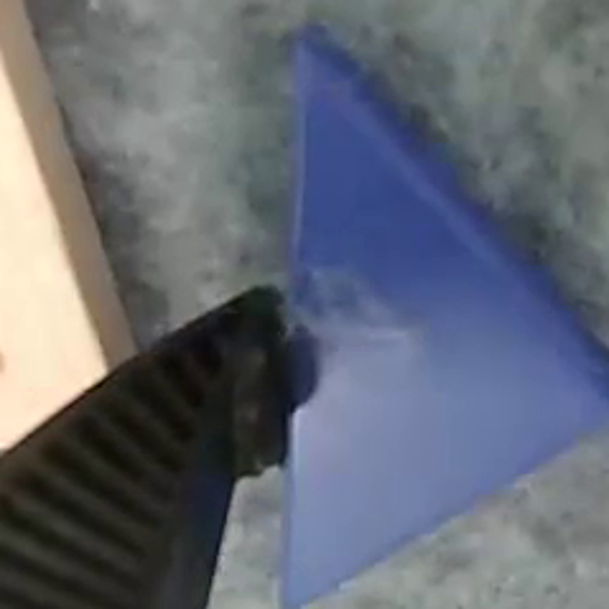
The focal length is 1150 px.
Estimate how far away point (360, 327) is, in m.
0.118
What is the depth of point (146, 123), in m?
0.119
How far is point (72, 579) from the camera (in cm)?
8.8
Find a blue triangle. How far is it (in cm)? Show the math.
Pixel: (447, 370)
Opposite edges: (296, 319), (581, 325)
Apparent size = sqrt((581 - 296)^2 + (325 - 319)^2) = 285 px
True size: about 3.0 cm
Depth = focal length * true size / apparent size = 1150 * 3.0 / 285 = 12.1 cm
